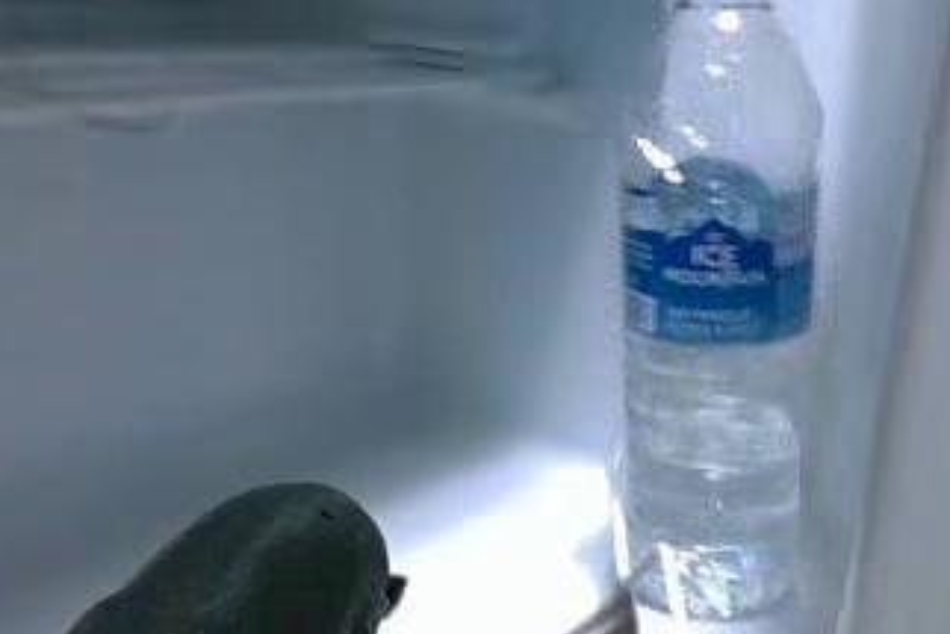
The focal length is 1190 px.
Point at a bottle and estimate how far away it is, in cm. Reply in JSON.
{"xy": [721, 157], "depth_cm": 33.0}
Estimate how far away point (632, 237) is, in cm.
35.4
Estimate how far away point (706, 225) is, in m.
0.341
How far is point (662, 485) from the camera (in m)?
0.365
